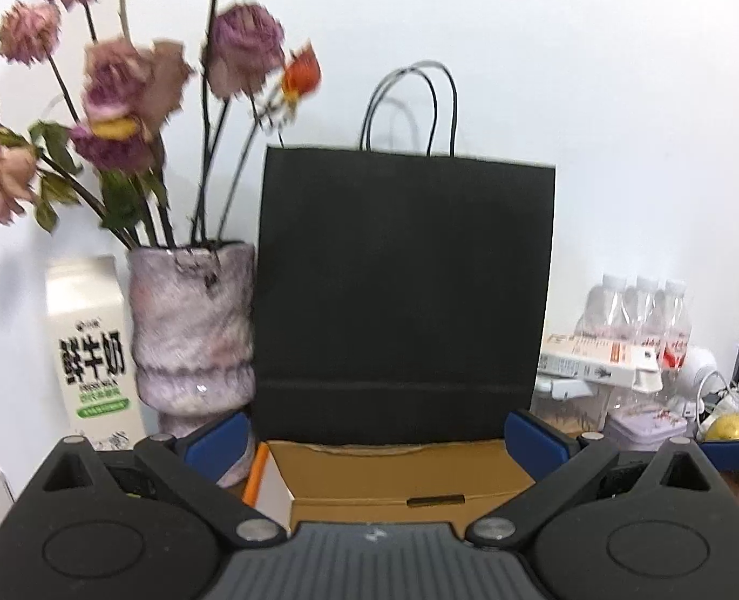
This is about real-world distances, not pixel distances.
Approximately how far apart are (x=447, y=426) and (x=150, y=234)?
0.313 meters

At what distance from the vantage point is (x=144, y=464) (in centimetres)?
7.7

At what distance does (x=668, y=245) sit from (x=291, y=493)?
1.923ft

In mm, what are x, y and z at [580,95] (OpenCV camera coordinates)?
(268, -267, 418)

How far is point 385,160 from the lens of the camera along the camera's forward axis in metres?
0.320

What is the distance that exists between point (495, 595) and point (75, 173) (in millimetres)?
405

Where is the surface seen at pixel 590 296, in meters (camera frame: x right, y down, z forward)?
(0.286, -0.007, 0.468)

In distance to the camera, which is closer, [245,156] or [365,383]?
[365,383]

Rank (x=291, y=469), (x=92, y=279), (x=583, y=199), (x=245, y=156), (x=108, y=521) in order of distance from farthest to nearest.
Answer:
(x=583, y=199) > (x=245, y=156) > (x=291, y=469) > (x=92, y=279) > (x=108, y=521)

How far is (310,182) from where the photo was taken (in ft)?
1.047

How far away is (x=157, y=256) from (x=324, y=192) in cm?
14.7

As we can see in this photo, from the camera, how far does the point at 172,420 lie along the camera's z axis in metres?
0.342

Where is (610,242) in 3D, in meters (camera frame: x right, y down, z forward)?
(0.316, -0.078, 0.457)

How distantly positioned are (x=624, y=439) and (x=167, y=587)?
48.6cm

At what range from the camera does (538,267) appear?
0.328 meters

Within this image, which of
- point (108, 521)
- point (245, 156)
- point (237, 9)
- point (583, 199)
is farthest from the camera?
point (583, 199)

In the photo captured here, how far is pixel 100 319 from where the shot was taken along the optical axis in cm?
28.1

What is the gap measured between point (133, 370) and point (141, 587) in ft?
1.060

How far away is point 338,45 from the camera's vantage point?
0.392 metres

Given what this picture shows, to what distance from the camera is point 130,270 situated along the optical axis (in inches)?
12.27

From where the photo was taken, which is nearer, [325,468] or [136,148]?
[136,148]

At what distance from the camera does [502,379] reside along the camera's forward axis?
34.8 cm

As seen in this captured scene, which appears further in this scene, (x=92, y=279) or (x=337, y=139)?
(x=337, y=139)
